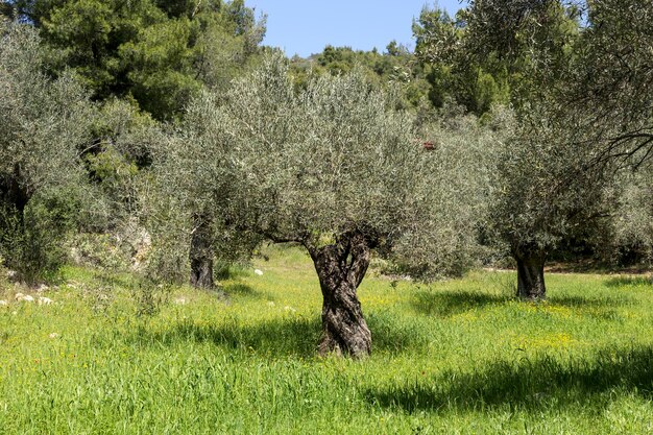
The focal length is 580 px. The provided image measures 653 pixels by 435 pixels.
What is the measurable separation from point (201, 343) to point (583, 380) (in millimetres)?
6344

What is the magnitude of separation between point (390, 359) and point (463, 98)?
163 feet

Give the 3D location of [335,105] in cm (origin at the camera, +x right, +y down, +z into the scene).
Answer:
(16, -205, 1067)

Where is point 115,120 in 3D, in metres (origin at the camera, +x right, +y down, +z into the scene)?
(-9.43, -4.33, 25.94)

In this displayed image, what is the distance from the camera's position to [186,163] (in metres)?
11.0

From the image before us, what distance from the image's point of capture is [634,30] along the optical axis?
7453mm

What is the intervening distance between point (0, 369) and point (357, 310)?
5.88m

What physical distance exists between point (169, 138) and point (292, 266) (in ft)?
87.6

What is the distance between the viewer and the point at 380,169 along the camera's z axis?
1039 centimetres

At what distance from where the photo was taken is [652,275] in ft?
92.7

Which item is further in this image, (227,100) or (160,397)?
(227,100)

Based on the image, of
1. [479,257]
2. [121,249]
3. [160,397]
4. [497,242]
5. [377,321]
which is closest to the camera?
[160,397]

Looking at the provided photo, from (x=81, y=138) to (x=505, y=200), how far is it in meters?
16.4

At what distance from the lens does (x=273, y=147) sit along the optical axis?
985cm

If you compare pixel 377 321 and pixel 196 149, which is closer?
pixel 196 149

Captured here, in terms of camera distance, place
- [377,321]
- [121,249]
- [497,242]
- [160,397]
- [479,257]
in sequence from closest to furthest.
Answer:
[160,397] → [121,249] → [377,321] → [497,242] → [479,257]

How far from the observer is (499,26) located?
8266mm

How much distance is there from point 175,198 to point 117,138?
17630 mm

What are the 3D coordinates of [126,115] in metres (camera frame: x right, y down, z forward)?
(-8.98, -4.60, 26.12)

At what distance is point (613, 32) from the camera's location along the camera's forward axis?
786 centimetres

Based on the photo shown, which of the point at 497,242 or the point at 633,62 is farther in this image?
the point at 497,242

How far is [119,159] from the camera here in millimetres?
25875

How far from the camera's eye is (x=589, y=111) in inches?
350
